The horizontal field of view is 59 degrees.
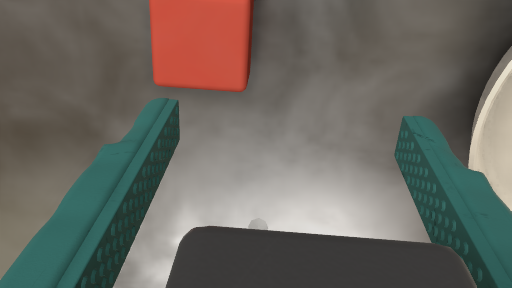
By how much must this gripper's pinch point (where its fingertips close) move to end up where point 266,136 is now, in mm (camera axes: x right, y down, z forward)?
(-5, 1, 114)

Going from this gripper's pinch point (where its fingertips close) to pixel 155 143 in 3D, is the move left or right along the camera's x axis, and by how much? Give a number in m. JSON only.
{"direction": "left", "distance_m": 0.042}

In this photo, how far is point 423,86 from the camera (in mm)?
261

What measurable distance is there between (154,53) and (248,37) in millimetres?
49

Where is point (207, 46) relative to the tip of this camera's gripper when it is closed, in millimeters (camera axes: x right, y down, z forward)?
(-36, -43, 59)

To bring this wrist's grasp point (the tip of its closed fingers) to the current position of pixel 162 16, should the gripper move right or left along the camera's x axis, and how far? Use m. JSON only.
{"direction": "left", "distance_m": 0.057}

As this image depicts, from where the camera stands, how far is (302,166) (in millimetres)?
291

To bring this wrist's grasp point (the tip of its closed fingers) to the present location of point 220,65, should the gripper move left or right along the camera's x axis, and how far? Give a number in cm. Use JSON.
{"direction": "left", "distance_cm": 3.0}

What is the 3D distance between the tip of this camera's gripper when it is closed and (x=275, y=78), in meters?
0.101

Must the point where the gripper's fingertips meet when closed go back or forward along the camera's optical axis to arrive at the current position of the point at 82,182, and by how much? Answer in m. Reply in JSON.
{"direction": "back", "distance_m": 0.055}

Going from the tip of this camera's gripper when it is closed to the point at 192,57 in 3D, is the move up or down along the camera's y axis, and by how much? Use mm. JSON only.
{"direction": "up", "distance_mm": 38}

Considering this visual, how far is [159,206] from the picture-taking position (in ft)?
1.025

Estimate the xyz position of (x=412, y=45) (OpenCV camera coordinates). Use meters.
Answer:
(0.086, -0.054, 0.250)

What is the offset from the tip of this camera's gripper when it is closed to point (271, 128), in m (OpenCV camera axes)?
(-0.002, -0.004, 0.111)

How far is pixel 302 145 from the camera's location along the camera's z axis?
0.284 meters

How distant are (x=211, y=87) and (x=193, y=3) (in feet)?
0.142

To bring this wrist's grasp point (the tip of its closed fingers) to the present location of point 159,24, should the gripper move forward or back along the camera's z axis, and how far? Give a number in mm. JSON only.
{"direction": "forward", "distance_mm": 55}

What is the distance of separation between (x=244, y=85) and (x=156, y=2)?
5.9 cm

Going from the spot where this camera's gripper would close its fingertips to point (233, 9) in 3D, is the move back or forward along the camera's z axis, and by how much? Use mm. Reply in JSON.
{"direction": "forward", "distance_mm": 49}

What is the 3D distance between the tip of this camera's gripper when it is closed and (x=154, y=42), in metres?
0.098
